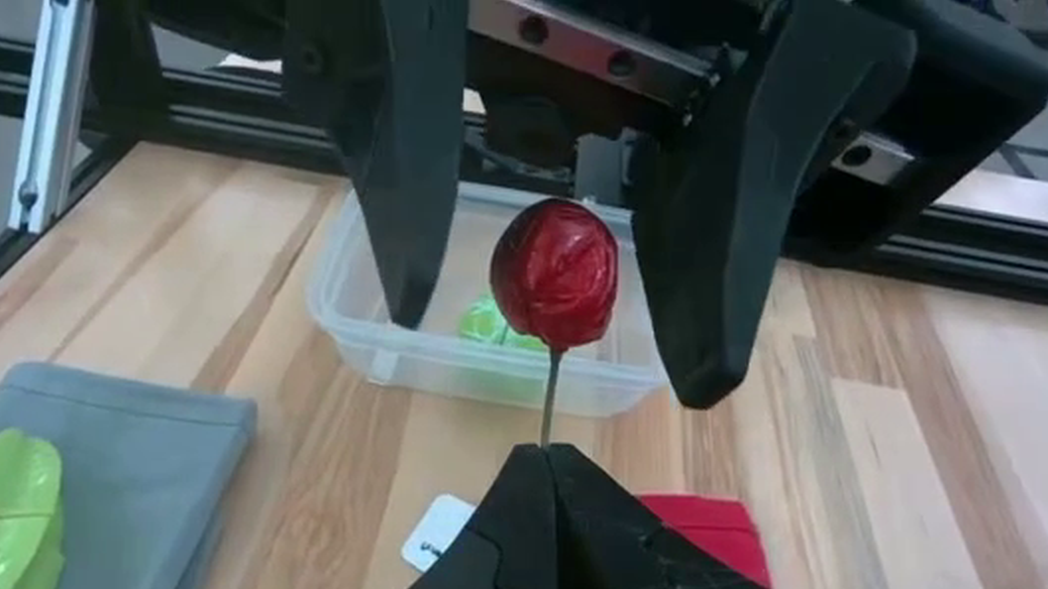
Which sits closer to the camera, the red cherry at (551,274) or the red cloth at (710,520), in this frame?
The red cherry.

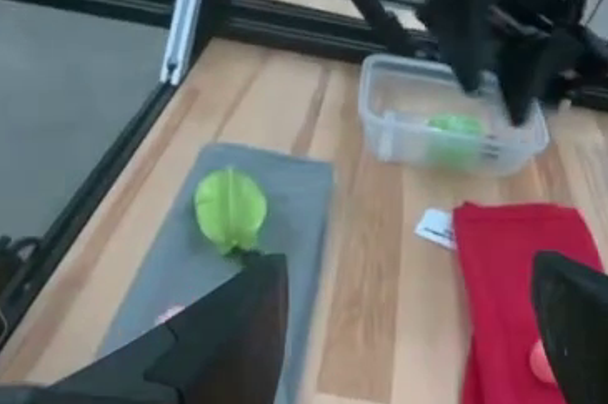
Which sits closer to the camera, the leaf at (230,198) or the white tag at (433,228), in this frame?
The leaf.

